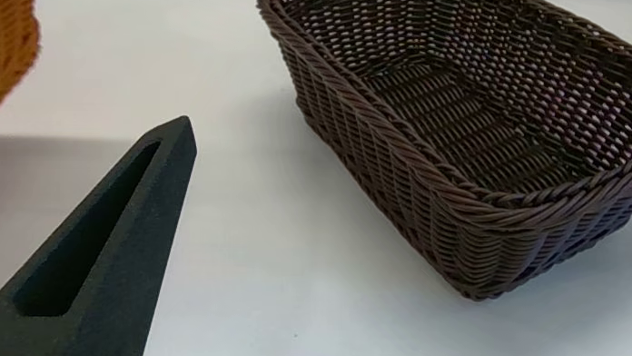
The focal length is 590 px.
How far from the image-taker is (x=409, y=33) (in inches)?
19.74

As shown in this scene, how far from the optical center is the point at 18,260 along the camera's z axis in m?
0.370

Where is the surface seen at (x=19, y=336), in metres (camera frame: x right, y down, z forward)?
(-0.036, 0.019, 0.075)

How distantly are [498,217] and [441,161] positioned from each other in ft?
0.140

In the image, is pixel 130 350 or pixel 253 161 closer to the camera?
pixel 130 350

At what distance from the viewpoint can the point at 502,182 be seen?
15.22 inches

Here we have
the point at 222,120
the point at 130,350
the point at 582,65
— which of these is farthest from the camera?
the point at 222,120

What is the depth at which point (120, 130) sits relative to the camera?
1.529 ft

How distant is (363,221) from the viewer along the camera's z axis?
0.377 meters

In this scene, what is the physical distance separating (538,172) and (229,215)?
21.1cm

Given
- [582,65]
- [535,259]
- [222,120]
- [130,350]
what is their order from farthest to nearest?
1. [222,120]
2. [582,65]
3. [535,259]
4. [130,350]

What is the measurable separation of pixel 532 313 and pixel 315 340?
0.119 meters

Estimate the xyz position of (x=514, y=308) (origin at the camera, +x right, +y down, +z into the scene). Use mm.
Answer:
(110, 72, 318)

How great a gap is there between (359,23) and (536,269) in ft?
0.835

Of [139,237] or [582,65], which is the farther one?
[582,65]

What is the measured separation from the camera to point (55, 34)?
23.52 inches

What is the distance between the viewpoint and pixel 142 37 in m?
0.582

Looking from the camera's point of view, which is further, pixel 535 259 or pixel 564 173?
pixel 564 173

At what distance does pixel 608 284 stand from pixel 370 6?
0.282 meters

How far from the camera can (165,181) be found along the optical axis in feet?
0.353

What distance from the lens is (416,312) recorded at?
32.0 cm

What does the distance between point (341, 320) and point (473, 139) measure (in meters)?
0.179

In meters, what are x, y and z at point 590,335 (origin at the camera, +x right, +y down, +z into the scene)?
(0.145, 0.083, 0.301)
